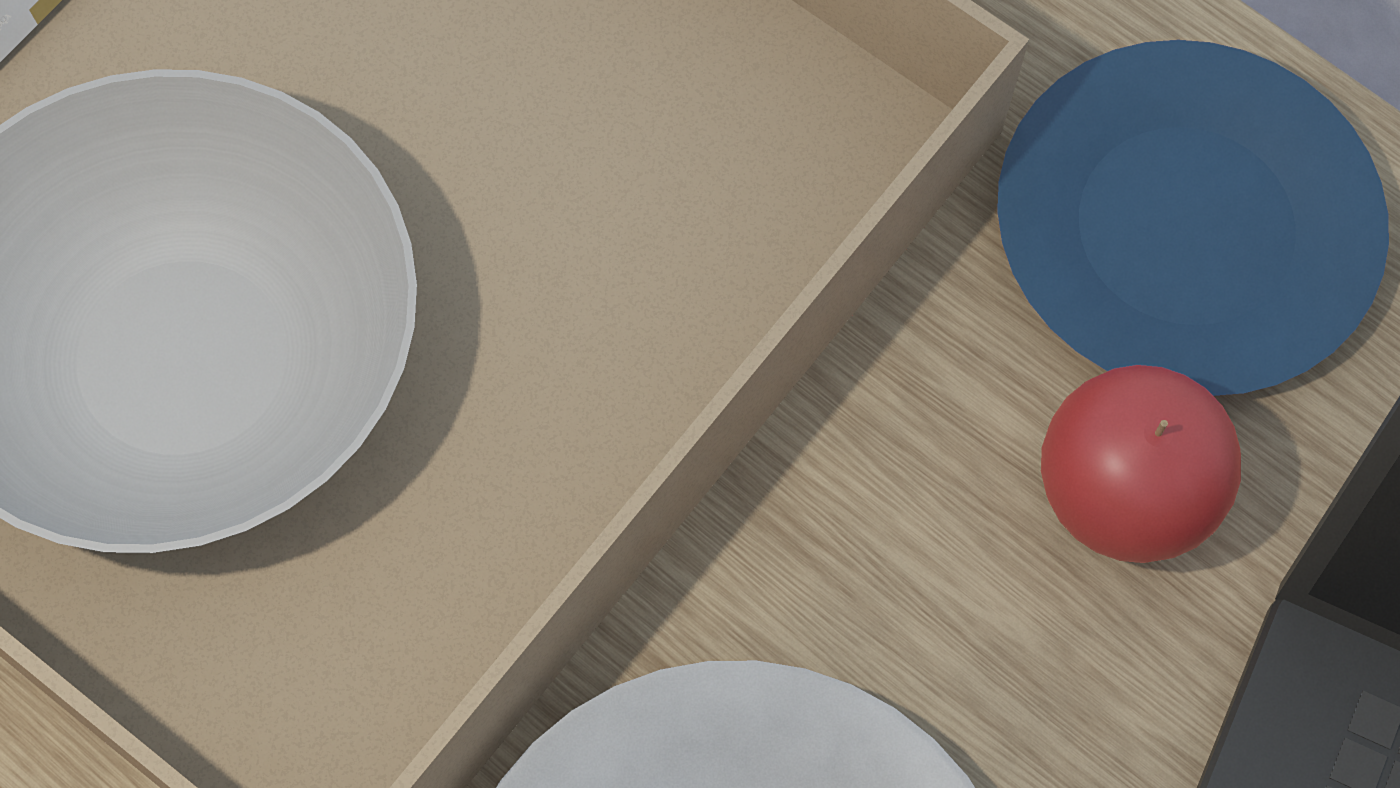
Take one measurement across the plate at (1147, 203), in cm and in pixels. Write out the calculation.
Real size ≈ 15.0 cm
Opposite edges: (1002, 169), (1385, 259)
Size in pixels = √((1385 - 1002)² + (259 - 169)²) = 393 px
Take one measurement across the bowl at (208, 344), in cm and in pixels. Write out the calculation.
Real size ≈ 17.9 cm
Opposite edges: (208, 72), (208, 542)
Size in pixels = 542 - 72 = 470 px
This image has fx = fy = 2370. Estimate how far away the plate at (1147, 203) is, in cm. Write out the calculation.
Distance = focal length · real size / size in pixels = 2370 · 15.0 / 393 = 90.5 cm
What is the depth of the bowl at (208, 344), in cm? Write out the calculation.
Distance = focal length · real size / size in pixels = 2370 · 17.9 / 470 = 90.3 cm
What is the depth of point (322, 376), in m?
0.89
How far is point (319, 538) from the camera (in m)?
0.88
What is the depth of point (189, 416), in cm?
88.8
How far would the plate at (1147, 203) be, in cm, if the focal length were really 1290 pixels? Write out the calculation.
Distance = focal length · real size / size in pixels = 1290 · 15.0 / 393 = 49.2 cm
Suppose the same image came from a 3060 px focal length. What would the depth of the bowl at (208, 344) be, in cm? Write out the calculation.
Distance = focal length · real size / size in pixels = 3060 · 17.9 / 470 = 116.5 cm
